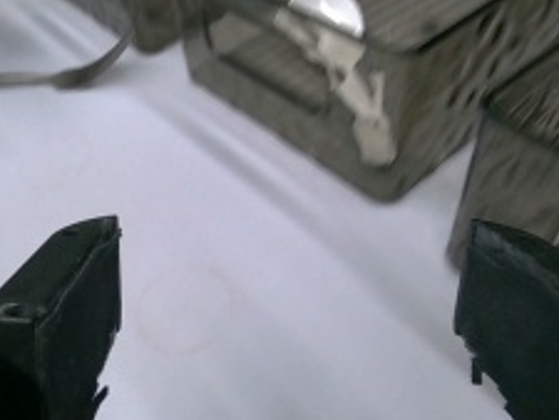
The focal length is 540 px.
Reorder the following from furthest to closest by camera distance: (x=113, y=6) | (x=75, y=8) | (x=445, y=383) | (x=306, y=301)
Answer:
(x=75, y=8) → (x=113, y=6) → (x=306, y=301) → (x=445, y=383)

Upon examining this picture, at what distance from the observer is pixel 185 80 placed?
311mm

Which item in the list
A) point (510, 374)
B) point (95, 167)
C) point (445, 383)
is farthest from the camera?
point (95, 167)

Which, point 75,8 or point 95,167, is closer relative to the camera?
point 95,167

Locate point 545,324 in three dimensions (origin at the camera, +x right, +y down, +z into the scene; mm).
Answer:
(37, 16, 79)

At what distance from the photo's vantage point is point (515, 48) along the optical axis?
23.6cm

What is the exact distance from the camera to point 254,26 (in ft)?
0.769

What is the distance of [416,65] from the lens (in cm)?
18.7

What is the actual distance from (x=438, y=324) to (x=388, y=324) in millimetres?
17

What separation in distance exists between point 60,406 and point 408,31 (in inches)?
12.15

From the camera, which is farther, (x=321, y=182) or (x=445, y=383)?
(x=321, y=182)

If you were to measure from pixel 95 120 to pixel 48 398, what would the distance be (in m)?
0.249

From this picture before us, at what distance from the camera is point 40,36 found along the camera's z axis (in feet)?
1.177

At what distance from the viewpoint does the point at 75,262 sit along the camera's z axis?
0.259ft

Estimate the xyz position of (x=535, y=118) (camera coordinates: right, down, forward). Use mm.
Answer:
(90, -33, 199)

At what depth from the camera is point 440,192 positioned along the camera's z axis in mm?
240

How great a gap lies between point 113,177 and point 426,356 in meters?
0.164

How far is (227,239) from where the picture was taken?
0.231m

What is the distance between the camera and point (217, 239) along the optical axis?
0.758 feet

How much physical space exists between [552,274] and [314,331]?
5.03 inches

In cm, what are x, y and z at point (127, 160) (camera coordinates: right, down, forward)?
(-7.7, -2.5, 26.9)

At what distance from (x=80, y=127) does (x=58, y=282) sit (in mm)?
238

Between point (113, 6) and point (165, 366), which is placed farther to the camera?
point (113, 6)
